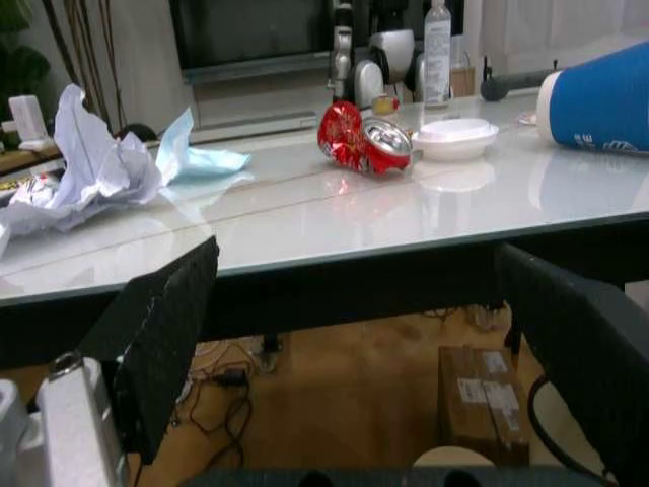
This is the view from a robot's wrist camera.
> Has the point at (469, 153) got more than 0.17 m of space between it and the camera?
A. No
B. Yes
B
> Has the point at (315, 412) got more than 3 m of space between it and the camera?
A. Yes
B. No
B
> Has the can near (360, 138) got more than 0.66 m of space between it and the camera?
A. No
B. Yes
A
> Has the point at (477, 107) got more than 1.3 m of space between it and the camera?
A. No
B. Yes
A
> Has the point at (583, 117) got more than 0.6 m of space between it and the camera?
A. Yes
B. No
B
